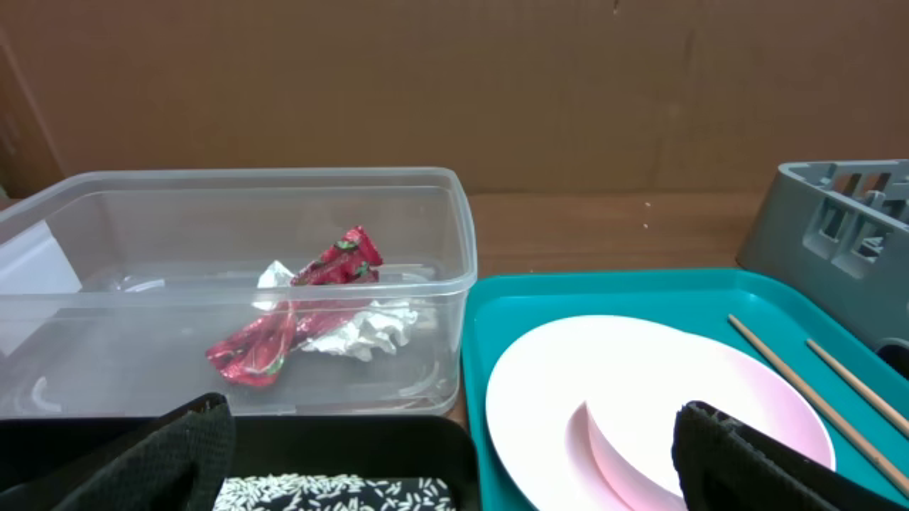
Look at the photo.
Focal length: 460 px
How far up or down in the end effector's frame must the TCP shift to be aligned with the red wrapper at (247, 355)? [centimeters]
down 9.5cm
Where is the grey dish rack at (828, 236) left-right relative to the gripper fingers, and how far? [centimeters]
right 31.4cm
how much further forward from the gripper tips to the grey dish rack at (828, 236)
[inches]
around 11.2in
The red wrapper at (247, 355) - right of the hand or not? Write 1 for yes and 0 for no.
0
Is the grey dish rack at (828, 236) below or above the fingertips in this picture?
above
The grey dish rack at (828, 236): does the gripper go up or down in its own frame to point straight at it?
down
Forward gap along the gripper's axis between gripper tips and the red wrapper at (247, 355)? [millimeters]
around 141mm
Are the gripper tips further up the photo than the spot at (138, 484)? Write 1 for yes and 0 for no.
1
